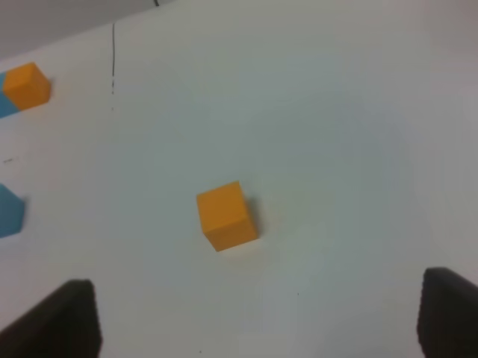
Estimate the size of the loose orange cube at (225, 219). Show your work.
Actual size ≈ 5.5 cm
Edges: (215, 189), (235, 246)
Size in pixels = √((235 - 215)² + (246 - 189)²) = 60 px
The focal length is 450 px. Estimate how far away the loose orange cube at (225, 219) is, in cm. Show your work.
Depth = focal length × actual size / size in pixels = 450 × 5.5 / 60 = 41.2 cm
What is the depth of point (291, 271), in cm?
38.6
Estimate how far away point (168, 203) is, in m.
0.46
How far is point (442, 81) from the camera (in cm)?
47.8
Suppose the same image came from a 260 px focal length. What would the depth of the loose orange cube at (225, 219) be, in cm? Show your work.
Depth = focal length × actual size / size in pixels = 260 × 5.5 / 60 = 23.8 cm
